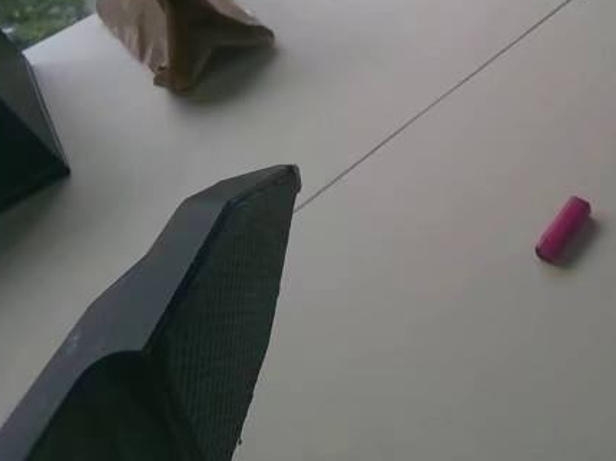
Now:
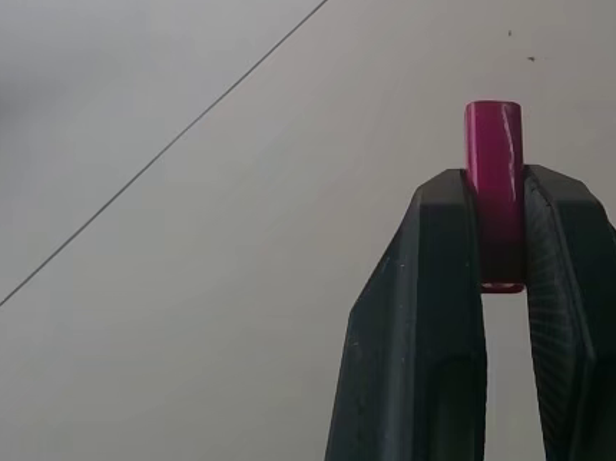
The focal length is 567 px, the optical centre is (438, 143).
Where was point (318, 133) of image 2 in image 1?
[528, 121]
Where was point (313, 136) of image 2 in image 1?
[523, 123]
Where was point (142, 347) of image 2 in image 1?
[395, 244]
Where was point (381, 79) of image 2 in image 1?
[580, 87]
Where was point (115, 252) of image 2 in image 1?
[377, 181]
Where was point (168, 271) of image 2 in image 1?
[413, 199]
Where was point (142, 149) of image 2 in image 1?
[396, 115]
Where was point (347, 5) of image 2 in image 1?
[558, 26]
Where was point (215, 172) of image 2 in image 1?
[449, 138]
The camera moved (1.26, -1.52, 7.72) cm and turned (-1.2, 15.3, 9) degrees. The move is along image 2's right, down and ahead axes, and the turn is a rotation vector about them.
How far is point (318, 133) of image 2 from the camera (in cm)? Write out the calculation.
Same point in image 1: (528, 121)
Lens distortion: small
Corrected for the turn = (528, 121) rotated by (1.2, -15.3, -9) degrees = (371, 107)
Shift in x = 371 - 318 = 53 px
Pixels from centre = 371 - 438 = -67 px
Depth = (focal length * move right - pixels from centre * move ahead) / shift = (567 * 1.26 - (-67) * 7.72) / 53 = (714.42 - (-517.24)) / 53 = 1231.66 / 53 = 23.2 cm
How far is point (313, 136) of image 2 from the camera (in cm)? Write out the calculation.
Same point in image 1: (523, 123)
Lens distortion: small
Corrected for the turn = (523, 123) rotated by (1.2, -15.3, -9) degrees = (366, 110)
Shift in x = 366 - 313 = 53 px
Pixels from centre = 366 - 438 = -72 px
Depth = (focal length * move right - pixels from centre * move ahead) / shift = (567 * 1.26 - (-72) * 7.72) / 53 = (714.42 - (-555.84)) / 53 = 1270.26 / 53 = 24.0 cm
